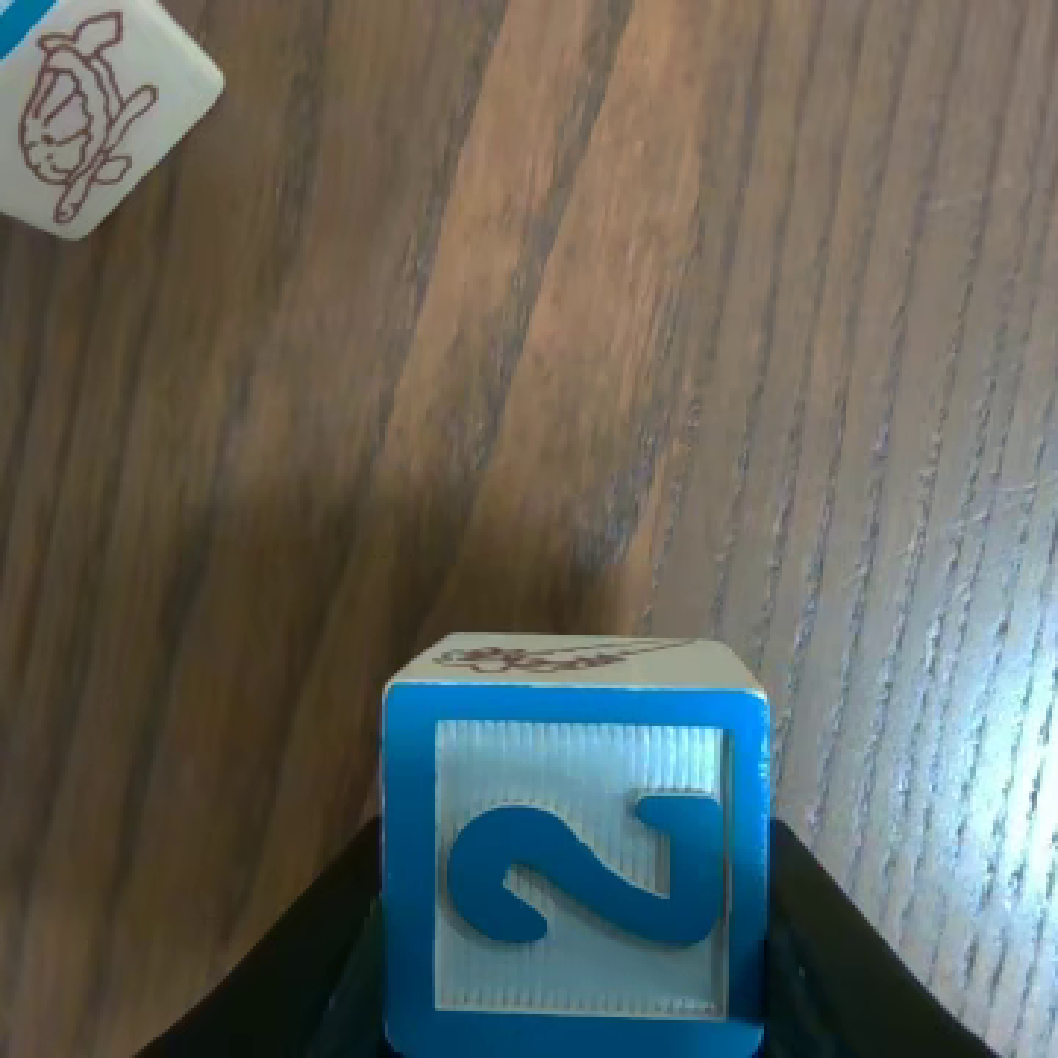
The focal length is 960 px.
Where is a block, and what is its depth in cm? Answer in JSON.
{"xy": [574, 745], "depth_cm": 7.2}
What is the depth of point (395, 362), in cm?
12.2
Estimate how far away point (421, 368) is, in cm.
12.1
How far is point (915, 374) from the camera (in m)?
0.116
